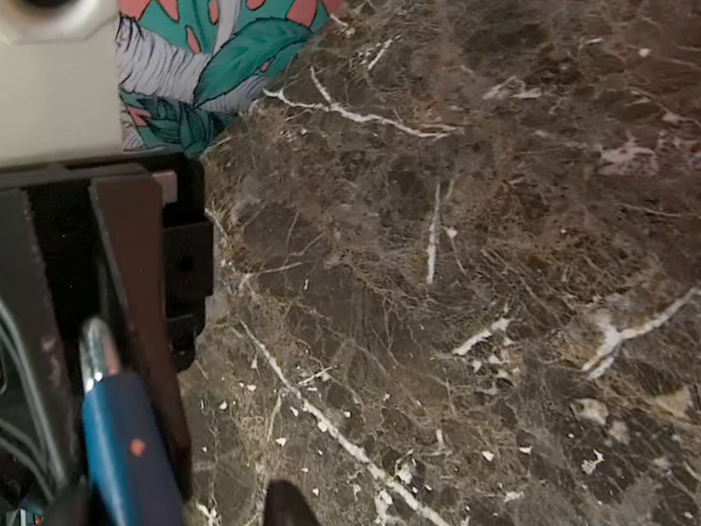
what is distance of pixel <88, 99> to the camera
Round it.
14 cm
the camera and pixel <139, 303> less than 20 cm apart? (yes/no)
yes
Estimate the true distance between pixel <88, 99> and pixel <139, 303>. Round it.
6 cm
